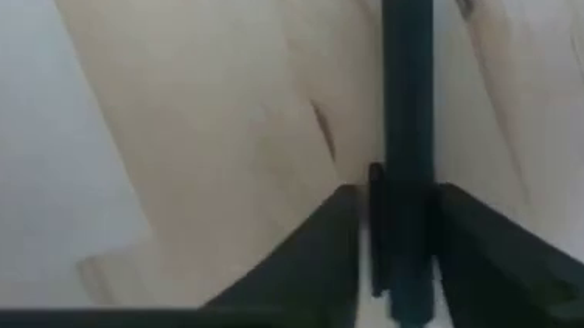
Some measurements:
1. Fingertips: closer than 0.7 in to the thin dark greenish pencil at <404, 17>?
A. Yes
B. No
B
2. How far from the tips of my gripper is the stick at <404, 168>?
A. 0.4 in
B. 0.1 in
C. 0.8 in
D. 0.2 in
C
